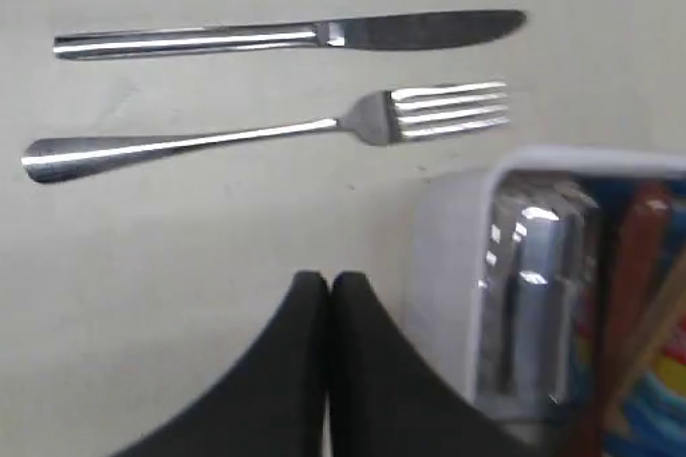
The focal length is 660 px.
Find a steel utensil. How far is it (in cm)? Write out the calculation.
Position in the image: (409, 114)
Edge pixels: (21, 160), (504, 104)
Size in the image = sqrt((504 - 21)^2 + (160 - 104)^2) = 486 px
Physical size ≈ 21.7 cm
Depth = focal length * physical size / size in the image = 660 * 21.7 / 486 = 29.5 cm
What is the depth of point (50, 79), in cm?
27.8
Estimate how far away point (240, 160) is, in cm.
29.2
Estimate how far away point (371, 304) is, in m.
0.103
